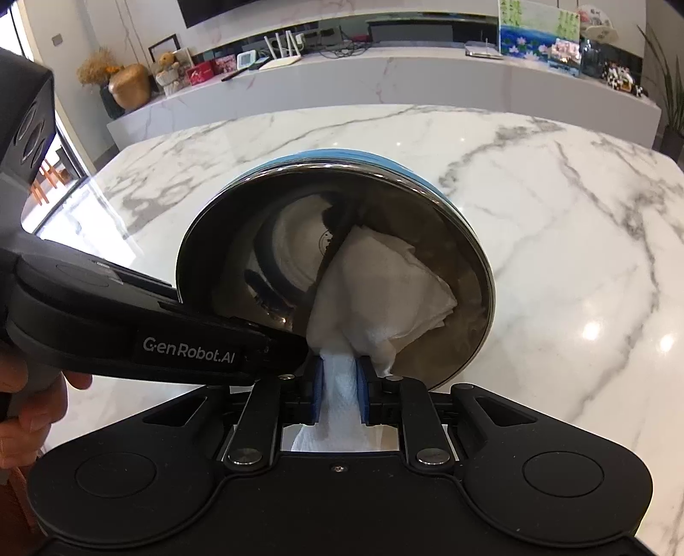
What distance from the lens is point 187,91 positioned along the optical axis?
1.46 m

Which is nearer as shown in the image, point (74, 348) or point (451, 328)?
point (74, 348)

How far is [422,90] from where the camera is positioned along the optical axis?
1137 millimetres

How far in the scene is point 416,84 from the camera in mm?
1124

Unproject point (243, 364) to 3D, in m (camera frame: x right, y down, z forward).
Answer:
(-0.035, 0.028, 0.110)

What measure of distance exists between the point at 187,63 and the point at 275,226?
2.19 metres

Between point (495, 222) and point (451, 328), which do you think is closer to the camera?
point (451, 328)

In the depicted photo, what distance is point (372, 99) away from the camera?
1.24 metres

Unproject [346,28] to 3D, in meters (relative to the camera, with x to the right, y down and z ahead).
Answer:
(0.033, -1.294, 1.219)

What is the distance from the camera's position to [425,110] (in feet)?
1.31

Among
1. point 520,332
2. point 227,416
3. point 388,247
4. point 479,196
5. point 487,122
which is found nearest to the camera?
point 227,416

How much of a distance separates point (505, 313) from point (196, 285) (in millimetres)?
178

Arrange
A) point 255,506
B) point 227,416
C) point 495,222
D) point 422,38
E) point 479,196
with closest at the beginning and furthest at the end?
point 255,506 → point 227,416 → point 495,222 → point 479,196 → point 422,38

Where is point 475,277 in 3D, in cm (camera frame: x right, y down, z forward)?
(5.1, -0.4, 11.4)

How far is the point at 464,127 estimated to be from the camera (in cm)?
35.1

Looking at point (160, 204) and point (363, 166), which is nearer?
point (363, 166)

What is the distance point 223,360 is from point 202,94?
6.138 feet

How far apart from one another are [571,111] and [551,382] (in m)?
1.38

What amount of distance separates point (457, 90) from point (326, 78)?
0.58 metres

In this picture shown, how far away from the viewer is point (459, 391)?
88 millimetres

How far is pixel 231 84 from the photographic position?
4.440 ft

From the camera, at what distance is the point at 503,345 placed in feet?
0.57

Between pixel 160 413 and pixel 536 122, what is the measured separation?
0.50 m
